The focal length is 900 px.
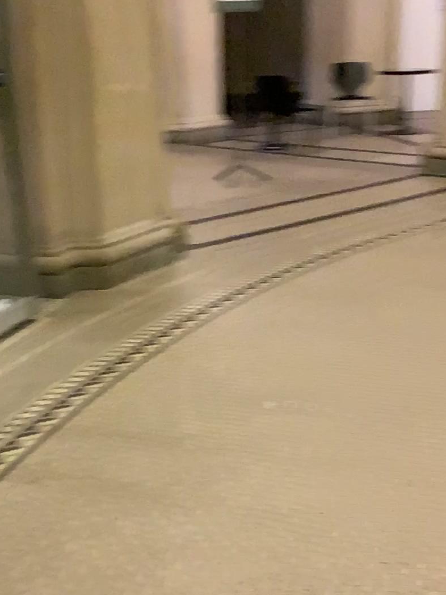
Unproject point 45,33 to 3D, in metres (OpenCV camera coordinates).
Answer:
(-0.91, -1.34, 4.61)

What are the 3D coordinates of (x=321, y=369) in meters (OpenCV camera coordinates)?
(0.39, 0.29, 3.61)

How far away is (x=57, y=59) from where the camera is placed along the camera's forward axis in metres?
4.69

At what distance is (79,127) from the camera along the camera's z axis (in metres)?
4.86

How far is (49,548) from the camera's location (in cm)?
239

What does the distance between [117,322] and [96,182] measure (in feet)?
3.55

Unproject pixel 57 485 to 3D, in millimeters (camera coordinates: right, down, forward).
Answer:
(-508, 576, 2736)

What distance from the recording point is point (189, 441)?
3.01 metres

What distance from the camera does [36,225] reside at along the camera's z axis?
4773 millimetres

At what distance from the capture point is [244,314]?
430cm

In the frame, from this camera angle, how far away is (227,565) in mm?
2315

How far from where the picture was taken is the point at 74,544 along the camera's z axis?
7.92 feet

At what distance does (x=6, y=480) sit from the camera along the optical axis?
277cm
